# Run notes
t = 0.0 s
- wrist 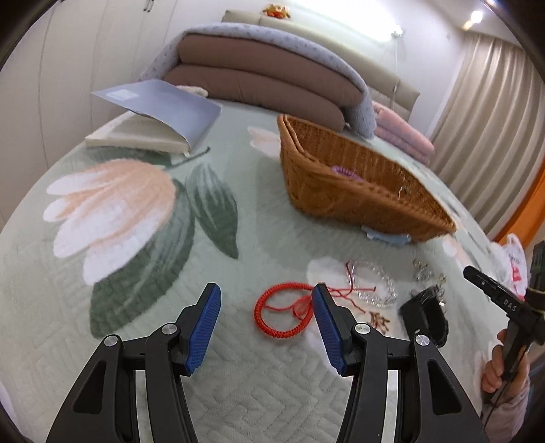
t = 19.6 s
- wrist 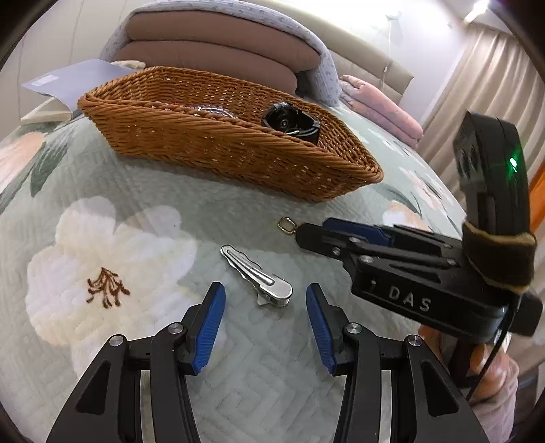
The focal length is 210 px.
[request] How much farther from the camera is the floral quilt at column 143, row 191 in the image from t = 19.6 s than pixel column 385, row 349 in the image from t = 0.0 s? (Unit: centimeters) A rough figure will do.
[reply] 8cm
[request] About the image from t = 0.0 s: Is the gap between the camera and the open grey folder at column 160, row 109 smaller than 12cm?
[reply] No
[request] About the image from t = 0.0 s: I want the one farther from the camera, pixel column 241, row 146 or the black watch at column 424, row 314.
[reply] Pixel column 241, row 146
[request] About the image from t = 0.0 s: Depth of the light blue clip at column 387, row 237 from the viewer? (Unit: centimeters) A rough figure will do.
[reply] About 23cm
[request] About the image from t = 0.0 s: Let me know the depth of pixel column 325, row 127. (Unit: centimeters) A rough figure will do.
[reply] About 63cm
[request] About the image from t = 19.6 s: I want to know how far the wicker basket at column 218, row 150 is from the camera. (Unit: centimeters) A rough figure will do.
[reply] About 15cm
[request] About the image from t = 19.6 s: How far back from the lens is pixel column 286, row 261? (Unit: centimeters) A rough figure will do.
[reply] About 15cm
